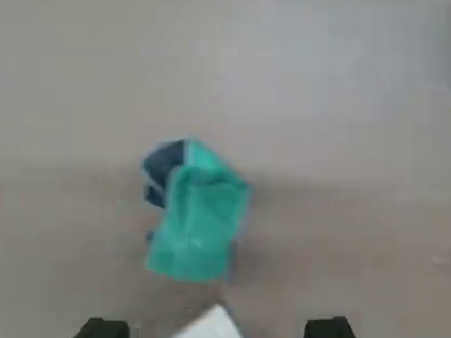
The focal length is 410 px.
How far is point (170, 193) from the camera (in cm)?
38.5
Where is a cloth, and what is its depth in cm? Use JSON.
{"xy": [193, 217], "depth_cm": 37.3}
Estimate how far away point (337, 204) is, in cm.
41.2
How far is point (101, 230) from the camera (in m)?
0.43
